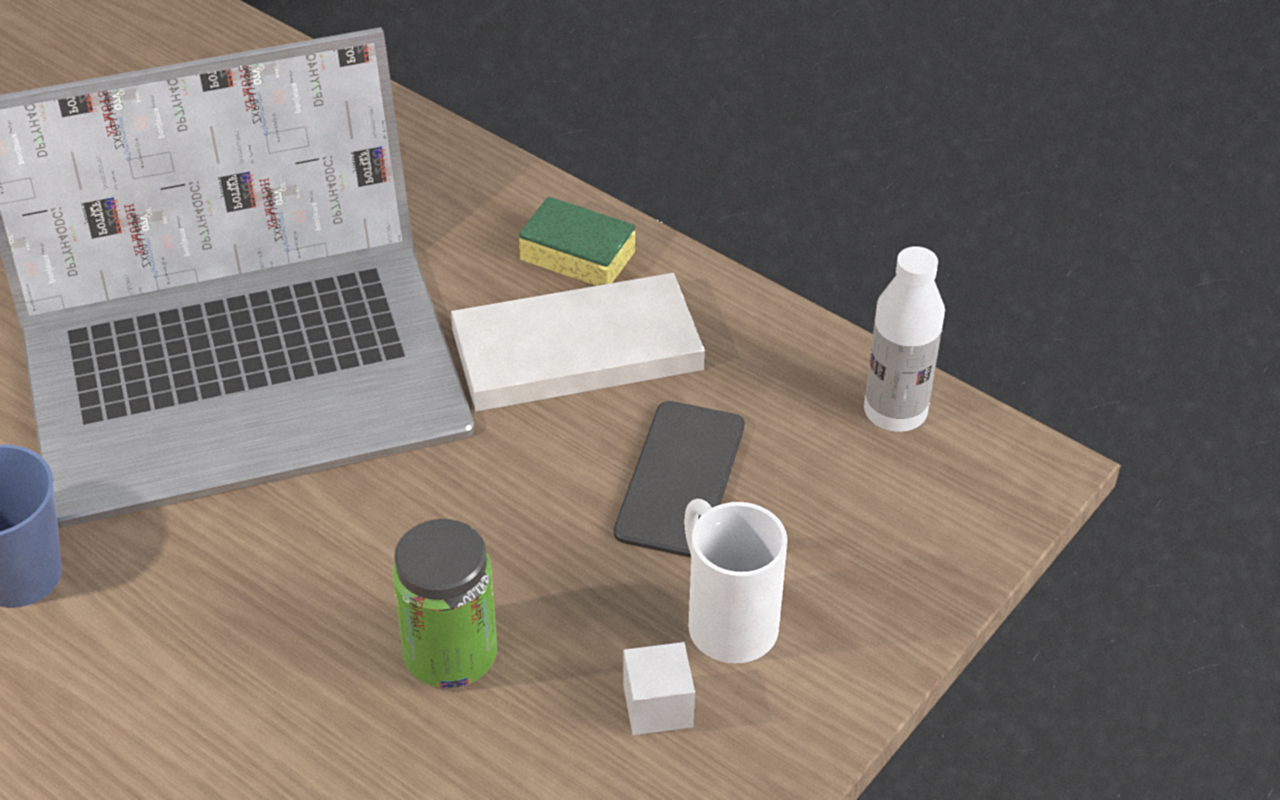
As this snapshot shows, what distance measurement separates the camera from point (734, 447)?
1604 millimetres

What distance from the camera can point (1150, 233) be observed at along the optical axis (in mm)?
3190

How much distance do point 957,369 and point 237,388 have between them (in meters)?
1.562

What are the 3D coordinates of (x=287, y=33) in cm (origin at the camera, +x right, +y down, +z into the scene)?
(-34.8, -36.2, 198.6)

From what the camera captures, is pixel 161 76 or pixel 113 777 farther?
pixel 161 76

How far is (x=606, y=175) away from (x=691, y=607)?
1887 millimetres

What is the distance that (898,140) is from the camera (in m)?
3.343

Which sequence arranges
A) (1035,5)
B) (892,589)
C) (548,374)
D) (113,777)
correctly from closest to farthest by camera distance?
(113,777) → (892,589) → (548,374) → (1035,5)

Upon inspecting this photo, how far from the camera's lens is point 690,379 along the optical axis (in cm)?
166.6

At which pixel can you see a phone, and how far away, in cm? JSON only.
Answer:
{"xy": [677, 474], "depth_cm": 158.4}

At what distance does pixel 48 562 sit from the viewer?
4.869 ft

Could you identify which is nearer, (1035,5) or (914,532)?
(914,532)

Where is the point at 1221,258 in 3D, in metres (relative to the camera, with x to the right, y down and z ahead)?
(0.910, -0.222, 3.151)

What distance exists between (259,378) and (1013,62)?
215.5cm

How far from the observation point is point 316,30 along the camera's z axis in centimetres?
353.7

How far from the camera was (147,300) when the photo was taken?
5.603 ft

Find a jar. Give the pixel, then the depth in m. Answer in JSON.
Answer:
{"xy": [445, 603], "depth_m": 1.378}

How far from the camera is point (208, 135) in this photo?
164.2 cm

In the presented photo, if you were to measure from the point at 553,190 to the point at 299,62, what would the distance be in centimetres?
29.1
